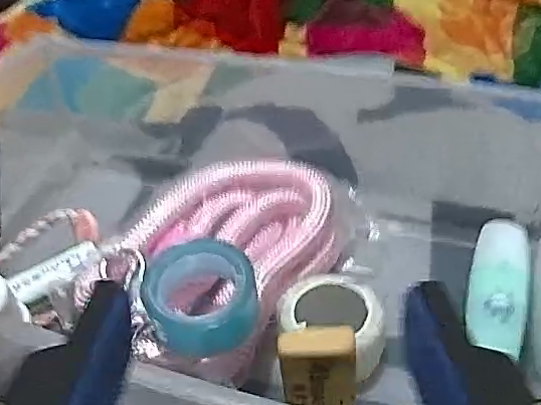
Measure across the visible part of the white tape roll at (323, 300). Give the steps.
Actual span ~ 4.1 cm
Edge pixels: (290, 286), (384, 347)
Apparent span = sqrt((384 - 290)**2 + (347 - 286)**2) = 112 px
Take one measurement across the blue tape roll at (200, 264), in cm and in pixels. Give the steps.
Actual span ~ 4.0 cm
Edge pixels: (192, 240), (206, 356)
Apparent span = sqrt((206 - 192)**2 + (356 - 240)**2) = 117 px
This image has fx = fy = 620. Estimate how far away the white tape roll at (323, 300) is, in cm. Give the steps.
Distance = focal length * actual span / apparent span = 620 * 4.1 / 112 = 22.7 cm
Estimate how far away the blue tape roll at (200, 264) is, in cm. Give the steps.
Distance = focal length * actual span / apparent span = 620 * 4.0 / 117 = 21.2 cm
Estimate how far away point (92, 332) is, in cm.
9.6
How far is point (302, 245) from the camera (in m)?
0.244
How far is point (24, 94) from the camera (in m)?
0.288
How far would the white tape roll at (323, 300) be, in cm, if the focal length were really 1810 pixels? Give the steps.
Distance = focal length * actual span / apparent span = 1810 * 4.1 / 112 = 66.3 cm
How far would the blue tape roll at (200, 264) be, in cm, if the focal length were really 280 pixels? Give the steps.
Distance = focal length * actual span / apparent span = 280 * 4.0 / 117 = 9.6 cm
